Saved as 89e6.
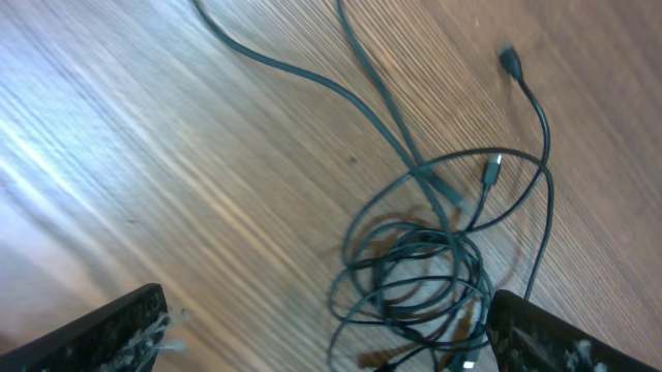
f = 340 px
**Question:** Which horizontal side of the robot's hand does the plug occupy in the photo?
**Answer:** right

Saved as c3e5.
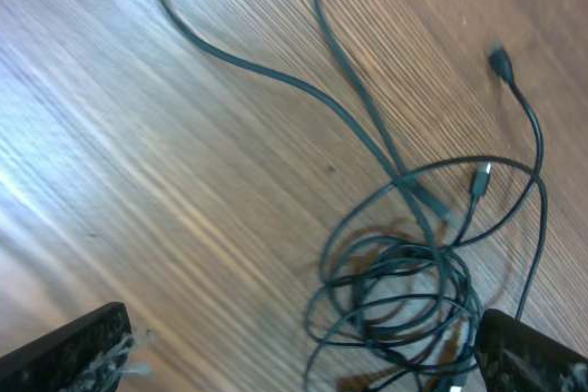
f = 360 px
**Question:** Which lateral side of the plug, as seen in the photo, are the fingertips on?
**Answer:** left

